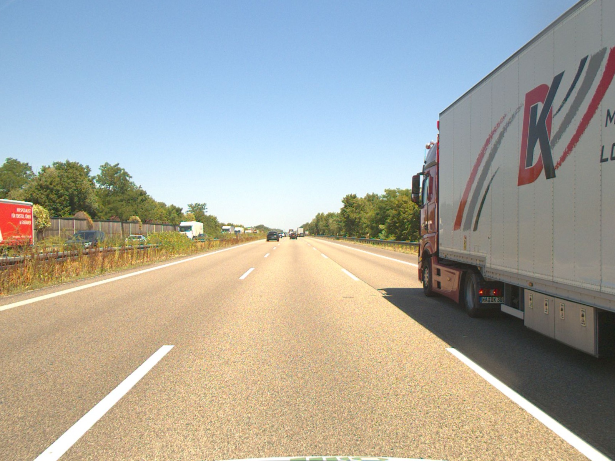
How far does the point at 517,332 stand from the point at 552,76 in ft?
12.1

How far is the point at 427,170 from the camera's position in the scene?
14.9 metres

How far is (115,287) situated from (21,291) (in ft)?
7.36

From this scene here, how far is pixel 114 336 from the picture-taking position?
8734mm

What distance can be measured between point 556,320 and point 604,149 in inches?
93.0

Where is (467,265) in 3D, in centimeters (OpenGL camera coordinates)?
(325, -68, -1261)

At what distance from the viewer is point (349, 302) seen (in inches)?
516

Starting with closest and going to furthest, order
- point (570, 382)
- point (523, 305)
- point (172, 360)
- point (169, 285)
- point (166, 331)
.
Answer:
point (570, 382) < point (172, 360) < point (166, 331) < point (523, 305) < point (169, 285)

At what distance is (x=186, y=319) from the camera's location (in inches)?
409

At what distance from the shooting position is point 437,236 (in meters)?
14.2

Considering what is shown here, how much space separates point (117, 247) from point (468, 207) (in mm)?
19986

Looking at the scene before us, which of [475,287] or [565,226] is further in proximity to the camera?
[475,287]

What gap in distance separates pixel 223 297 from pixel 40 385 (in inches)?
314

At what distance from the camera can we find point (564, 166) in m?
7.49

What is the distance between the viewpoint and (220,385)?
5.96m

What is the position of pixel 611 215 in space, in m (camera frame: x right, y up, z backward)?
(3.12, 0.14, -6.39)

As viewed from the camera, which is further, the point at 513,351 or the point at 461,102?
the point at 461,102

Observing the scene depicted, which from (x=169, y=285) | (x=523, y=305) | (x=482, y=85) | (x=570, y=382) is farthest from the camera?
(x=169, y=285)

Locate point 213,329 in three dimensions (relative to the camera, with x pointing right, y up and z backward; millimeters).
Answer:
(-1404, -1414, -9283)

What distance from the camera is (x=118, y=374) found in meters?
6.35

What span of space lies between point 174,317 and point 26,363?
3902mm

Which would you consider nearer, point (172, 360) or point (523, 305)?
point (172, 360)

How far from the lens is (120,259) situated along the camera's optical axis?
24.4m
